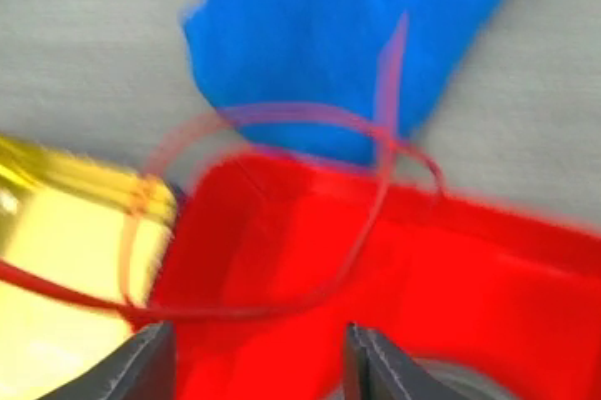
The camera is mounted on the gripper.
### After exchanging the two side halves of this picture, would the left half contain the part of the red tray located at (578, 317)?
yes

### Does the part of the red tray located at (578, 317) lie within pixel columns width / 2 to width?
yes

